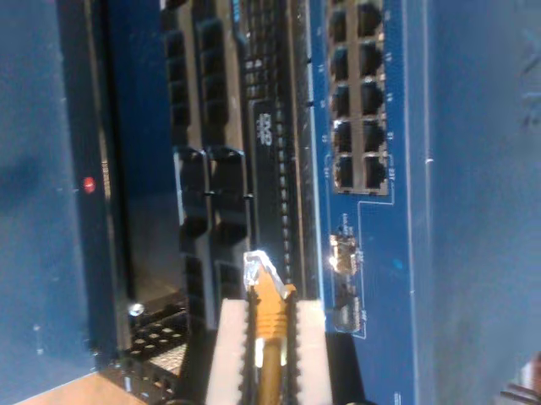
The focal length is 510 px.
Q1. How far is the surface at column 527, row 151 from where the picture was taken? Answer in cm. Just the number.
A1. 26.9

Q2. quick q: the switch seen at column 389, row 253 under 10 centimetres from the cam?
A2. no

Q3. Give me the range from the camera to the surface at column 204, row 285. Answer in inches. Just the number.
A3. 10.3

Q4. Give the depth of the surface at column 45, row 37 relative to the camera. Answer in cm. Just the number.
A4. 35.1

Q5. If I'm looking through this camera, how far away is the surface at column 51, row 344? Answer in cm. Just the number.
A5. 36.5

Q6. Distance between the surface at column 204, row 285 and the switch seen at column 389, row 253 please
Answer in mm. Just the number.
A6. 103

